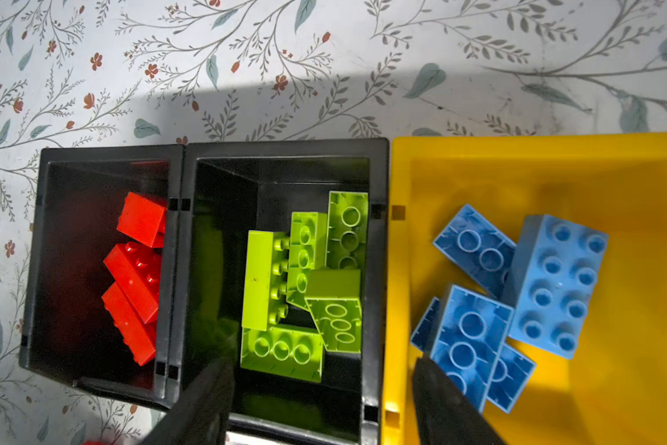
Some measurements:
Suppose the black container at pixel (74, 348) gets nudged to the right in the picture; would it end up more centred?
Yes
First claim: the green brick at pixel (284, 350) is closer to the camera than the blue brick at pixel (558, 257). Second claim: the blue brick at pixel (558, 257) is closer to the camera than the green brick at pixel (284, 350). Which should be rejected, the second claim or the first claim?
The first claim
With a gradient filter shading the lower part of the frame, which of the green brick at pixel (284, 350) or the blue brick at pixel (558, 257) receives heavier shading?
The green brick
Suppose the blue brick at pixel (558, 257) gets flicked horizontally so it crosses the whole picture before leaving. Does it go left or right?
Left
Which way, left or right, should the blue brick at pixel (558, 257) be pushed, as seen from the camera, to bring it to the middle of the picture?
Left
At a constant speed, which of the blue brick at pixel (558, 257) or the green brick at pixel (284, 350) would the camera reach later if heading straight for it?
The green brick
